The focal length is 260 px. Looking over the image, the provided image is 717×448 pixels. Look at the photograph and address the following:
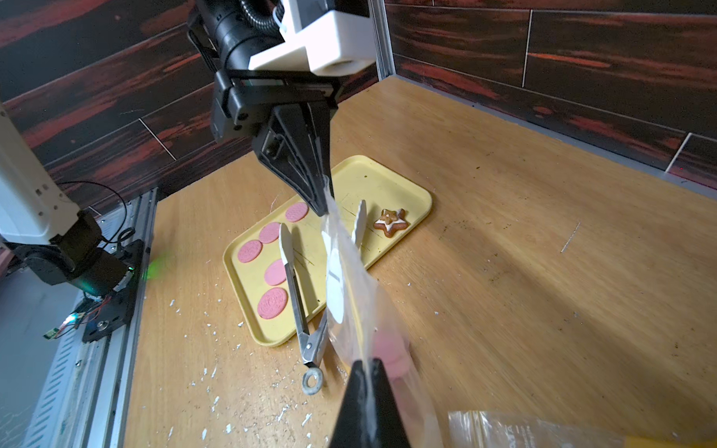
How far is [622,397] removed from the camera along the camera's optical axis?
208 millimetres

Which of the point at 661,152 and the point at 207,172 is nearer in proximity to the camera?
the point at 661,152

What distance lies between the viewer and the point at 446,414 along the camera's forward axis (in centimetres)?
23.3

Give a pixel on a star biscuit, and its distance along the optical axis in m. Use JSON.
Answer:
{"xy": [391, 221], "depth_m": 0.383}

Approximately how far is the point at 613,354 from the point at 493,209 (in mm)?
188

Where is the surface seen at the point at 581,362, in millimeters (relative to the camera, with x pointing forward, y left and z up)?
(229, -198, -114)

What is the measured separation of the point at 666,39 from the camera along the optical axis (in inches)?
11.21

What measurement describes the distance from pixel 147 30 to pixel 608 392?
2.921ft

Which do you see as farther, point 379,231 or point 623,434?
point 379,231

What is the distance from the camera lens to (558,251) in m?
0.299

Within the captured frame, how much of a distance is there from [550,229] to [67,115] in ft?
3.020

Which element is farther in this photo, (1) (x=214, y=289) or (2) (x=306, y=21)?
(1) (x=214, y=289)

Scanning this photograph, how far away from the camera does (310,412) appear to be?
0.875 ft

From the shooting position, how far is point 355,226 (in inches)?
15.07

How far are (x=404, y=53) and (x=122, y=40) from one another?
0.625m

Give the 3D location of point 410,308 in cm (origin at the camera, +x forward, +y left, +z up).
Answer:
(30.5, -6.1, -9.2)

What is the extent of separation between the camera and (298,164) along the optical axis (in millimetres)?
199

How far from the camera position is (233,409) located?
29.1 centimetres
